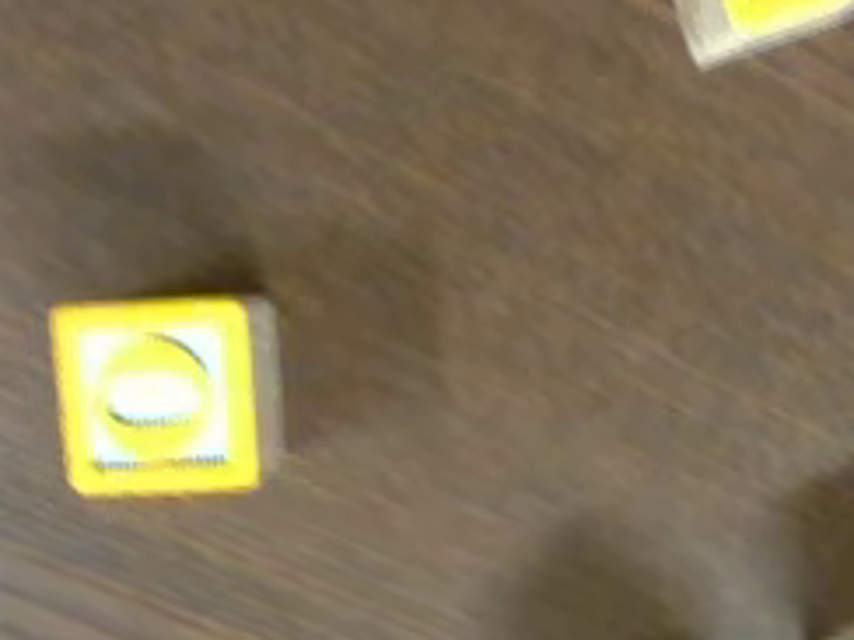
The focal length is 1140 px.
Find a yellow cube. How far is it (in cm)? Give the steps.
Position in the image: (166, 361)
Endpoints: (163, 303), (173, 495)
Span in pixels = sqrt((173 - 163)^2 + (495 - 303)^2) = 192 px
Real span: about 3.1 cm
Depth = focal length * real span / span in pixels = 1140 * 3.1 / 192 = 18.4 cm
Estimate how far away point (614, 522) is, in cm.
22.3
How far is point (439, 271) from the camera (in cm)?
21.2
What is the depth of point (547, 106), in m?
0.208
